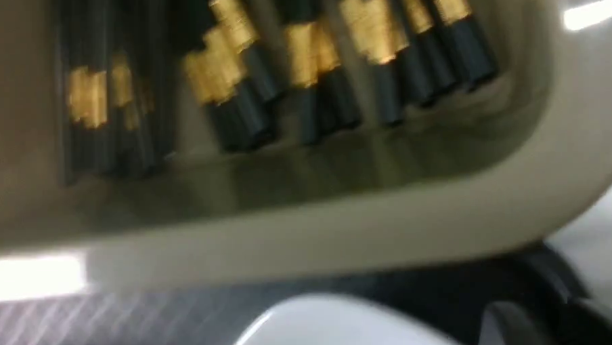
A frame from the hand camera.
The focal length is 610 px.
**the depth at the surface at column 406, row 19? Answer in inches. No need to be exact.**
7in

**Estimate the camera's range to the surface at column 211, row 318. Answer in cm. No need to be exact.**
22cm

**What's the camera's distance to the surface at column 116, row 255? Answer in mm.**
140mm

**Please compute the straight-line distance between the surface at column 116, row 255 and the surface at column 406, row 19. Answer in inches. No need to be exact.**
4in

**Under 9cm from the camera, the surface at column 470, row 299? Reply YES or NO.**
NO

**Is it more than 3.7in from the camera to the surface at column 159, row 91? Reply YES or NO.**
YES

